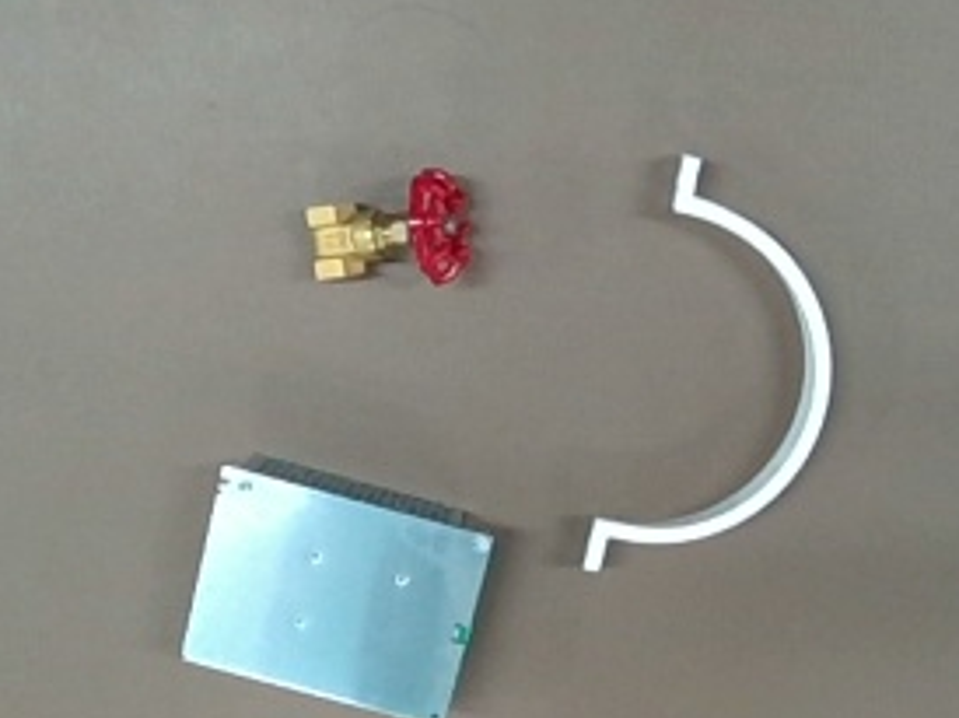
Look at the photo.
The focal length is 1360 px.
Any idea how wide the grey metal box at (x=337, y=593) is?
About 131 millimetres.
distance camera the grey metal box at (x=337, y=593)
About 637 millimetres.
